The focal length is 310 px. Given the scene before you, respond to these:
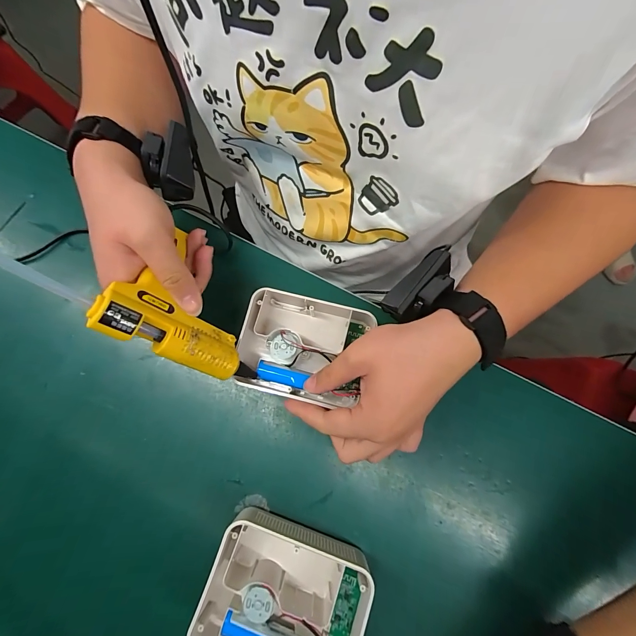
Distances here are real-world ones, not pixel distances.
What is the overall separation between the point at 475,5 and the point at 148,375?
1.265 ft

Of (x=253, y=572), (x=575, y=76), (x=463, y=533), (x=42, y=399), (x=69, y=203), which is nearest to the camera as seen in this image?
(x=575, y=76)

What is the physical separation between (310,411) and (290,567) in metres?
0.141

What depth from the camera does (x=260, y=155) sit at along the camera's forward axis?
32.9 cm

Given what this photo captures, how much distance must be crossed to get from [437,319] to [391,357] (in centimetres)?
4.6

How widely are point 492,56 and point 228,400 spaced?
1.103 ft

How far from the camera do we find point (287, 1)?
7.05 inches

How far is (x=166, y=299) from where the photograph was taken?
25.2cm

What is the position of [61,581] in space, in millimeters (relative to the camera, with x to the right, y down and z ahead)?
(-239, 246, 292)

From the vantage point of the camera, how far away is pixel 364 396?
24.5 centimetres

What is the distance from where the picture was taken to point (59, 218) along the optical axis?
42.0 cm

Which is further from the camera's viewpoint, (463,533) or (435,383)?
(463,533)

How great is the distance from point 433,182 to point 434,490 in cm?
27.8

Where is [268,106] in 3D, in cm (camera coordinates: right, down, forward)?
(-3.9, -16.5, 24.5)

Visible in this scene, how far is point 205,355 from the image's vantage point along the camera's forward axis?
0.256 metres

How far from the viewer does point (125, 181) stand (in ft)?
0.801

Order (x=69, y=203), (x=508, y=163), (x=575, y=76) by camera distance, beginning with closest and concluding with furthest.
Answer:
(x=575, y=76) → (x=508, y=163) → (x=69, y=203)

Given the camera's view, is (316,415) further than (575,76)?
Yes

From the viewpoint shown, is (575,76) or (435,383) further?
(435,383)

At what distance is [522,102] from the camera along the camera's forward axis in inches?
7.19

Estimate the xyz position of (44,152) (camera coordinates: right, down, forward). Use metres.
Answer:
(-0.367, -0.221, 0.421)

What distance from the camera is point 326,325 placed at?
34.3cm

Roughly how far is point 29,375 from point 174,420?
172mm
